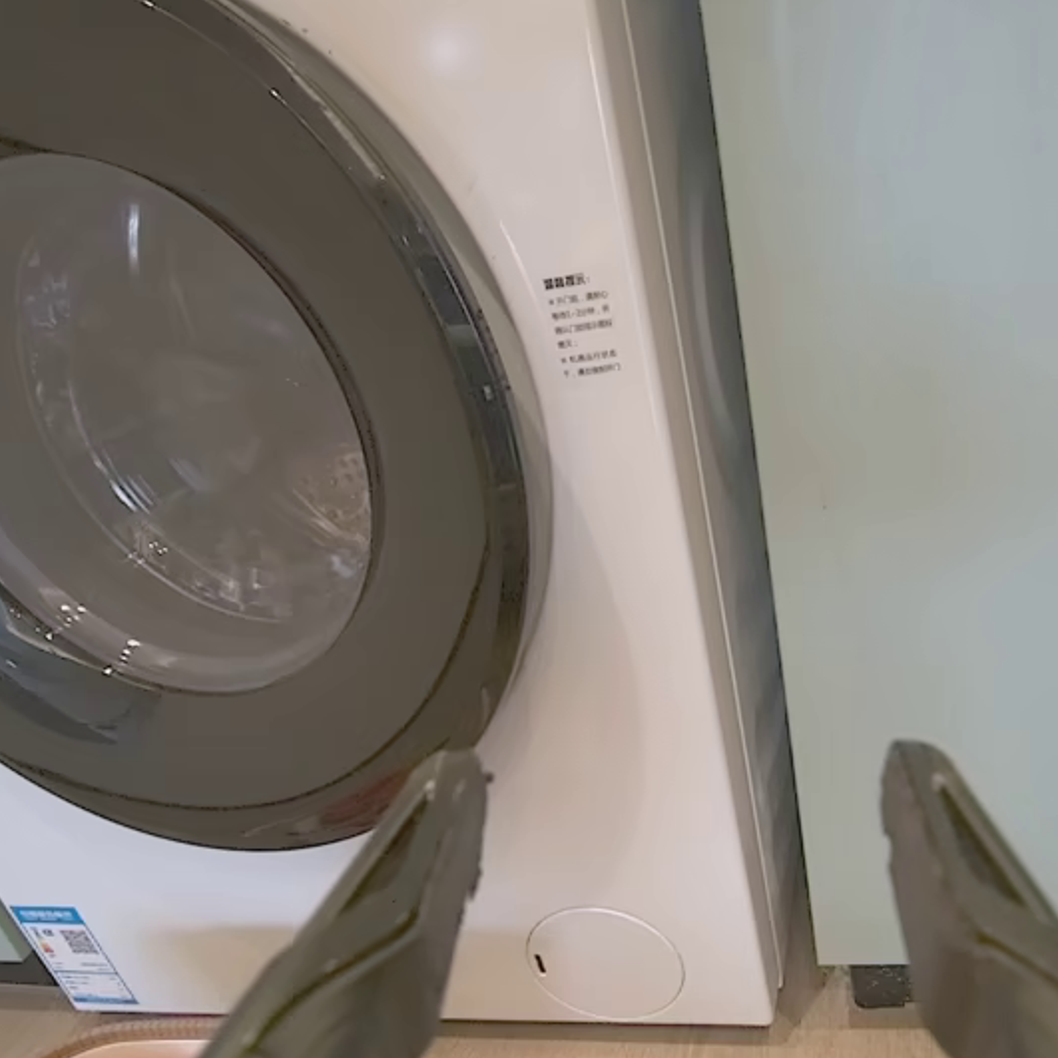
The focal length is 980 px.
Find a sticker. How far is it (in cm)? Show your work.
Pixel: (572, 301)
Edge pixels: (574, 272), (591, 376)
Size in pixels = sqrt((591 - 574)^2 + (376 - 272)^2) = 105 px
True size: about 4.8 cm
Depth = focal length * true size / size in pixels = 980 * 4.8 / 105 = 44.8 cm
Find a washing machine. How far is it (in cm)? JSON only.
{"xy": [166, 232], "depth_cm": 47.8}
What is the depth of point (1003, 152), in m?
0.411
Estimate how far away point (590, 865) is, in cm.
63.4
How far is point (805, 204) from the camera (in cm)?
43.0
